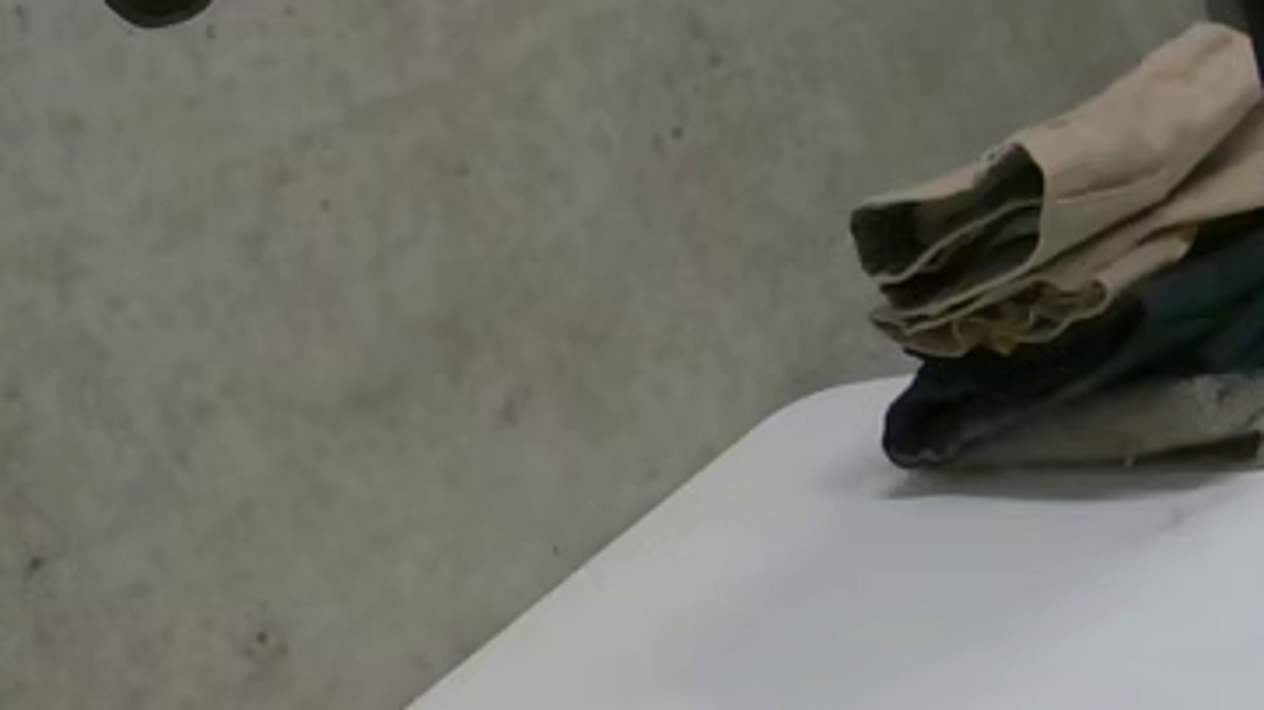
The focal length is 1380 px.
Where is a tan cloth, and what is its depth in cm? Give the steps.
Location: (947, 246)
Edges: (1042, 128), (1098, 233)
Span in pixels = √((1098 - 1042)² + (233 - 128)²) = 119 px
Real span ≈ 4.9 cm
Depth = focal length × real span / span in pixels = 1380 × 4.9 / 119 = 56.8 cm
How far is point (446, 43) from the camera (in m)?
0.832
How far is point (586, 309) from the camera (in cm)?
87.9
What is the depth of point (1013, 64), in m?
1.305
